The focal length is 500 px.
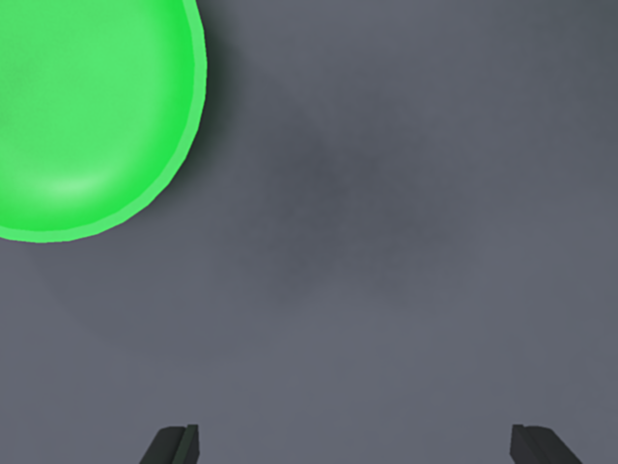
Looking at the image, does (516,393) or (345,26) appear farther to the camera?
(516,393)

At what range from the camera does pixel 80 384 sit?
0.17m

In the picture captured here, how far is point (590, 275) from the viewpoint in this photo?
6.27 inches

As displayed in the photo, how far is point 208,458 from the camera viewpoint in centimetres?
17.8

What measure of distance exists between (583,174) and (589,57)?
0.111ft

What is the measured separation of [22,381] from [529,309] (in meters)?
0.17

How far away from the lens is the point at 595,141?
150 mm

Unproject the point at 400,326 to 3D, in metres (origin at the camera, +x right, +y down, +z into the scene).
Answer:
(0.030, 0.031, 0.165)

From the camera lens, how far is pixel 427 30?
0.476ft

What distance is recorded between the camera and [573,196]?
0.505ft

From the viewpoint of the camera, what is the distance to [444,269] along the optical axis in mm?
160

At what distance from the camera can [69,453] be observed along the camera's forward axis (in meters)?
0.18

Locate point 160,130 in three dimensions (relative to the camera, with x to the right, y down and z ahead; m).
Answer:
(-0.043, -0.029, 0.145)

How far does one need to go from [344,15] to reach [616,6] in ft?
0.25

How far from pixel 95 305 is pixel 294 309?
0.07 metres

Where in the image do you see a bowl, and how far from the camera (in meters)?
(48, 109), 0.149 meters
